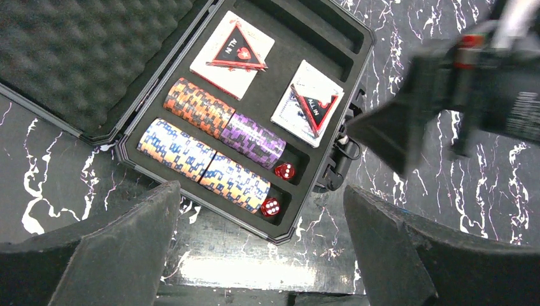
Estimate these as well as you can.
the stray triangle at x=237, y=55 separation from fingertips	21.0 centimeters
